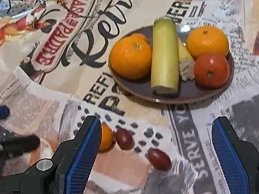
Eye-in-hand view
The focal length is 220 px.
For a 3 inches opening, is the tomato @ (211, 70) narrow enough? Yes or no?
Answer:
Yes.
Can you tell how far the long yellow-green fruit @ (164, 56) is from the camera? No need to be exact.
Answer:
Roughly 12 inches.
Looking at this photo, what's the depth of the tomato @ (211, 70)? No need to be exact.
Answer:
Roughly 11 inches.
